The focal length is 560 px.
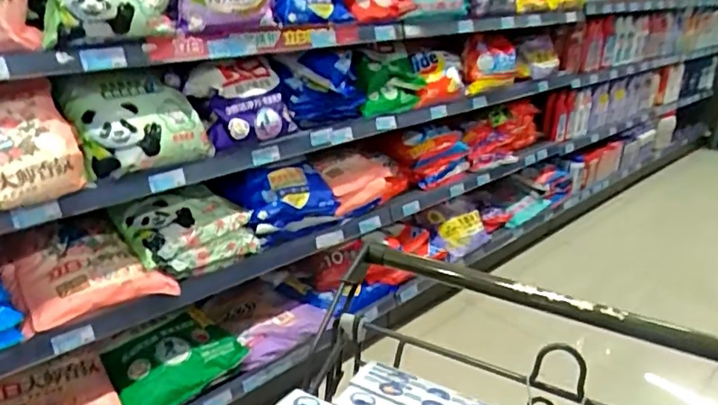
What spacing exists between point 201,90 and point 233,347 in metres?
0.667

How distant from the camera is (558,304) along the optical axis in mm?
623

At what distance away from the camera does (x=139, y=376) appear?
1.354 metres

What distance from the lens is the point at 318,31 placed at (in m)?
1.370

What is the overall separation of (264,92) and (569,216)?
1.601 m

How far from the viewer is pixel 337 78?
1436mm

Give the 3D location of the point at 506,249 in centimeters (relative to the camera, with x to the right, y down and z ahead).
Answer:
(59.1, 19.0, 225.7)

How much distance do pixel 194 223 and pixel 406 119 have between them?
639 millimetres

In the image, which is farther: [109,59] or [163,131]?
[163,131]

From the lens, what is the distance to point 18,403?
1.209m

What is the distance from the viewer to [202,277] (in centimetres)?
136.0

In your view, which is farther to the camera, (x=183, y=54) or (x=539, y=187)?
(x=539, y=187)

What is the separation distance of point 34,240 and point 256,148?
0.527 metres

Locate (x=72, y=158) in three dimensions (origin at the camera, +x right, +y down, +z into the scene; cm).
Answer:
(-52.4, -8.1, 102.9)

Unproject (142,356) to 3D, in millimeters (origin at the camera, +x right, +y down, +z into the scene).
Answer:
(-533, 378, 1388)

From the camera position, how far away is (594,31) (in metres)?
2.089

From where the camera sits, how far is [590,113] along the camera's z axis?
228.4 centimetres

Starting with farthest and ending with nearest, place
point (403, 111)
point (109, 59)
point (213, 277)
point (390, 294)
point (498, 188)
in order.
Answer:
point (498, 188), point (390, 294), point (403, 111), point (213, 277), point (109, 59)

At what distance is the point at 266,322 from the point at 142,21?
847 mm

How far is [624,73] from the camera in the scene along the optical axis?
2467 millimetres

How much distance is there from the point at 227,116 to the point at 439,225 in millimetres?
903

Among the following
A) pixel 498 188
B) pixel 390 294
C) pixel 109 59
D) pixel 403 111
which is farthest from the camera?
pixel 498 188

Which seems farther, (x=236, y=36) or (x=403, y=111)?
(x=403, y=111)
